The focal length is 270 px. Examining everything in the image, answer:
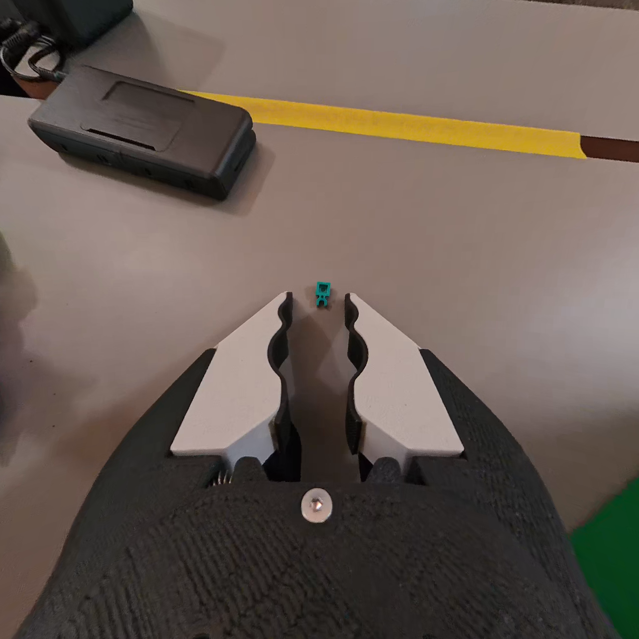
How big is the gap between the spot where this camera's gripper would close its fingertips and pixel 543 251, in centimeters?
14.4

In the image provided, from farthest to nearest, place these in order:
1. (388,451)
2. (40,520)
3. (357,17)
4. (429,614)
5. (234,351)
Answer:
(357,17) > (40,520) > (234,351) > (388,451) > (429,614)

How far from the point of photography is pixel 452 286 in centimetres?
16.0

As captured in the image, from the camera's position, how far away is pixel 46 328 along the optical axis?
0.488 ft

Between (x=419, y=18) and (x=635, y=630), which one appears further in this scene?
(x=419, y=18)

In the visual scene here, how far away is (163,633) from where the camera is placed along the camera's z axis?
1.46 inches

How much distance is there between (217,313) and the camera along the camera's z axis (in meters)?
0.153

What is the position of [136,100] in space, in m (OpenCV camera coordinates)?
(-0.116, -0.139, 0.170)

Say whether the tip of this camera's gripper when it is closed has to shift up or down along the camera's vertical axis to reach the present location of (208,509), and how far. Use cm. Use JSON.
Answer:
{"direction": "down", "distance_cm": 4.9}

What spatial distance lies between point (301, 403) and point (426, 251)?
11.8 cm

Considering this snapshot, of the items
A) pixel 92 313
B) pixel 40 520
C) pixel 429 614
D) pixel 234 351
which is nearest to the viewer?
pixel 429 614

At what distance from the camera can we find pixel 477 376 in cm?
14.4

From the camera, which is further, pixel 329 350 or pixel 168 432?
pixel 329 350

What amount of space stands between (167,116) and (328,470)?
22.6 centimetres

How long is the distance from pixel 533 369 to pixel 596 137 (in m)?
0.187

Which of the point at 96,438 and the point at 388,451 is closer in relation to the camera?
the point at 388,451

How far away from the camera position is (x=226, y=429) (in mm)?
68

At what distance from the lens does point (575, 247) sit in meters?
0.168

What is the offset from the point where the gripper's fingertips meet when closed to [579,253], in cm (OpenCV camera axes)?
(16.3, -2.8, 1.4)

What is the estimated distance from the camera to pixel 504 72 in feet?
0.704

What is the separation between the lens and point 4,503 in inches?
4.89

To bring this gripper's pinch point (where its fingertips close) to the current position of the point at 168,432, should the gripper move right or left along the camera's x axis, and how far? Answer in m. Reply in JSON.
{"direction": "left", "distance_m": 0.038}

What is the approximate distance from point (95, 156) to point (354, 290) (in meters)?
0.185

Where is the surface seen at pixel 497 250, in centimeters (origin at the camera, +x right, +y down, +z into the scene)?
(11.1, -4.3, 16.7)

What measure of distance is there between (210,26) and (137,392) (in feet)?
0.974

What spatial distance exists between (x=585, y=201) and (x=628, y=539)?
189 millimetres

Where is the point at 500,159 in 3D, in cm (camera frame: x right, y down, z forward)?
(12.7, -11.2, 18.9)
